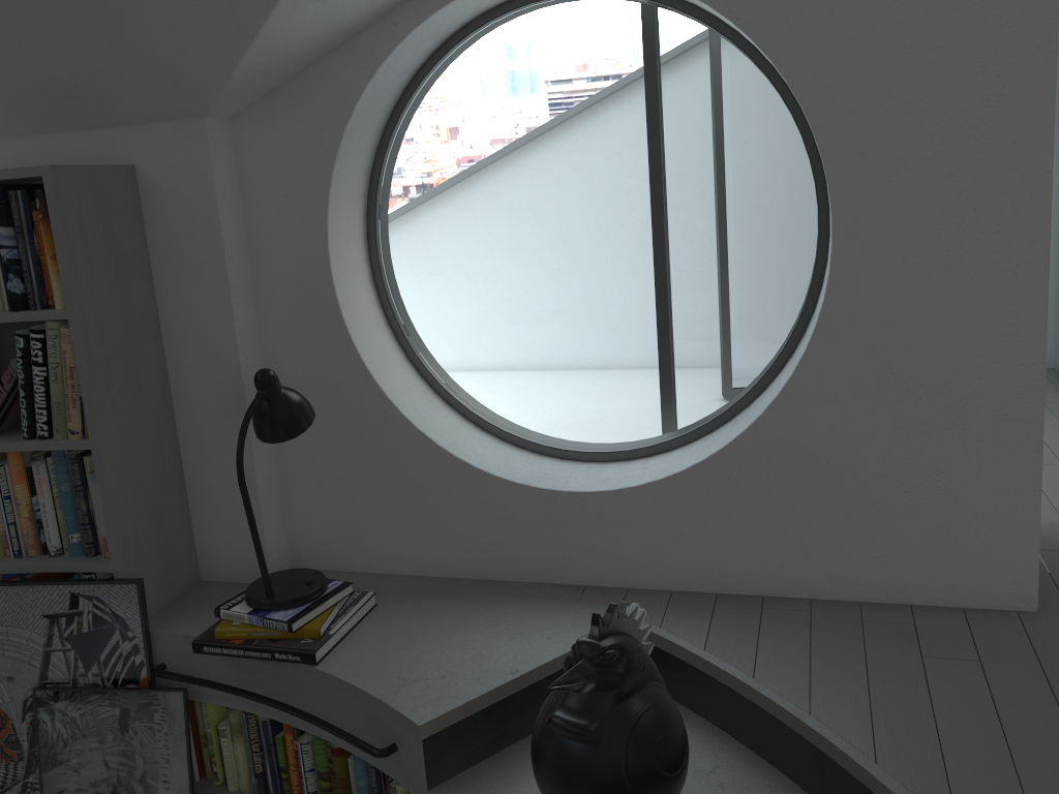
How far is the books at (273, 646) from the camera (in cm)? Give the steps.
Edges: (192, 646), (376, 605)
Physical size ~ 54.6 cm
Size in the image = sqrt((376 - 192)**2 + (646 - 605)**2) = 189 px
Focal length ~ 920 px
Distance = focal length * physical size / size in the image = 920 * 54.6 / 189 = 265.8 cm
